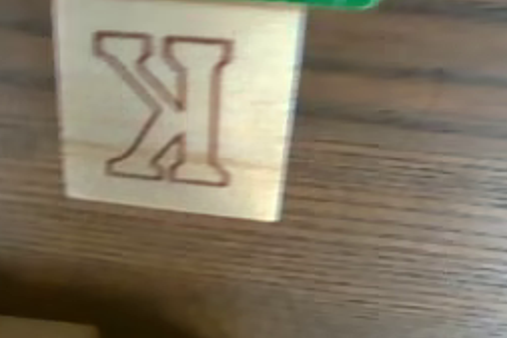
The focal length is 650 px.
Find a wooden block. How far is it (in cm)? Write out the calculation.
Pixel: (179, 65)
Edges: (58, 69), (292, 99)
Size in the image = √((292 − 58)² + (99 − 69)²) = 236 px
Actual size ≈ 3.0 cm
Depth = focal length × actual size / size in the image = 650 × 3.0 / 236 = 8.3 cm
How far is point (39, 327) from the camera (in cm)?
14.7
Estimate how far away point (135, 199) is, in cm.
9.3
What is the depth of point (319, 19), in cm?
10.6
